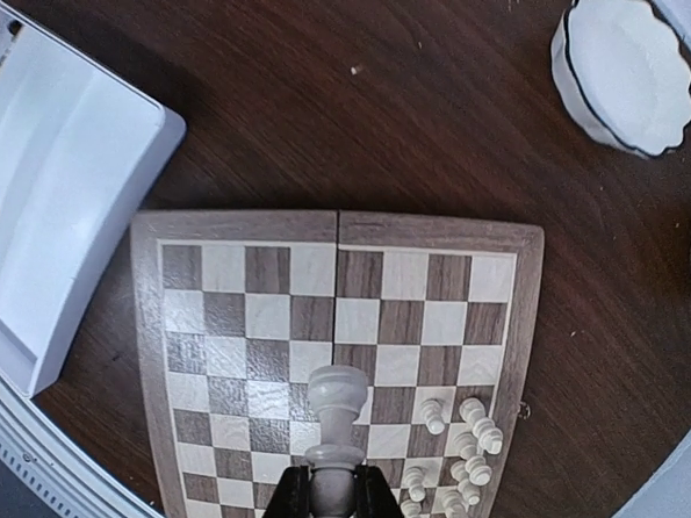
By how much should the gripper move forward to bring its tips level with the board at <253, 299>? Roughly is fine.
16 centimeters
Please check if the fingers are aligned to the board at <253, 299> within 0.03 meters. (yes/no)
no
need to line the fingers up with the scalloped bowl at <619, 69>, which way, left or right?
right
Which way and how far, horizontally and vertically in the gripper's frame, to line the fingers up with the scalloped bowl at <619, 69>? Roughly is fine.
right by 24 centimeters, up by 15 centimeters
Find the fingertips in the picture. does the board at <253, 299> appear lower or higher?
higher
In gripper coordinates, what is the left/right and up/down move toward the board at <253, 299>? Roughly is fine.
left by 5 centimeters, down by 3 centimeters
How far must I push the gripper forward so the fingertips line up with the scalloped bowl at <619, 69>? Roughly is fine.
22 centimeters
